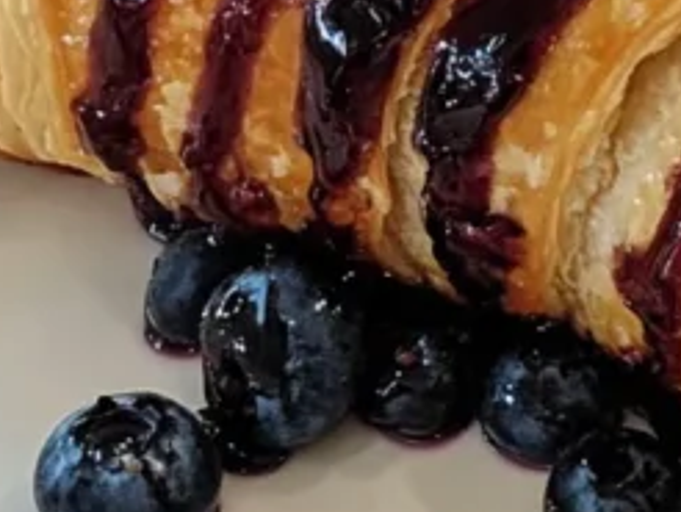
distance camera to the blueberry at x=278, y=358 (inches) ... 13
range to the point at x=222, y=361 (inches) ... 13
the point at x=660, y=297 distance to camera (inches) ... 12
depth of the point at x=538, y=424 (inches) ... 13
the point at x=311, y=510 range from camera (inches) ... 13
